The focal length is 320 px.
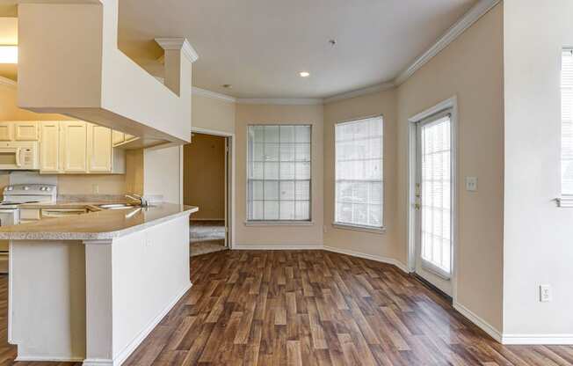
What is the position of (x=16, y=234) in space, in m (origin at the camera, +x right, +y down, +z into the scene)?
(-1.69, 0.32, 2.01)

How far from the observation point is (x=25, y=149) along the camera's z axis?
4.57 m

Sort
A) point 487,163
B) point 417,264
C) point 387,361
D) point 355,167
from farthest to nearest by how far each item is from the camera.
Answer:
point 355,167, point 417,264, point 487,163, point 387,361

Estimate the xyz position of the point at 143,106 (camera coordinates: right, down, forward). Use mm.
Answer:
(-1122, -604, 2529)

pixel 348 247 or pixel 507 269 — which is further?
pixel 348 247

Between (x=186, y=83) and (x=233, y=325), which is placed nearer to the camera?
(x=233, y=325)

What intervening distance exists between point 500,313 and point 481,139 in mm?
1400

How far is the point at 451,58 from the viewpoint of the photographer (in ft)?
10.7

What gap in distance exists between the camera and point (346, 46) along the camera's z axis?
358 centimetres

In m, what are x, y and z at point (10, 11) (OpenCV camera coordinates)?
(-1.71, -1.06, 2.00)

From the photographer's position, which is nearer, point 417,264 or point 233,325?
point 233,325

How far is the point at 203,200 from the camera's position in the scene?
9.74 metres

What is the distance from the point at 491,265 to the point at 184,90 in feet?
11.3

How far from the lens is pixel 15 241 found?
217 cm

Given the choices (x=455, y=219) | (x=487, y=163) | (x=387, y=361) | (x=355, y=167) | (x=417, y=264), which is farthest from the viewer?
(x=355, y=167)

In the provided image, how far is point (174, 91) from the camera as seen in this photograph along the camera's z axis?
11.4 feet

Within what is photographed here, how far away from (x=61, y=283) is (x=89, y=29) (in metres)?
1.65

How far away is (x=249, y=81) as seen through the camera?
15.8 feet

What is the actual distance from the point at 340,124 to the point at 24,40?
177 inches

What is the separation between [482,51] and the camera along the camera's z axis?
2703 millimetres

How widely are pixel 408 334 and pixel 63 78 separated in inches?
120

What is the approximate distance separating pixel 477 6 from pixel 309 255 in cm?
400

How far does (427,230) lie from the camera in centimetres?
395
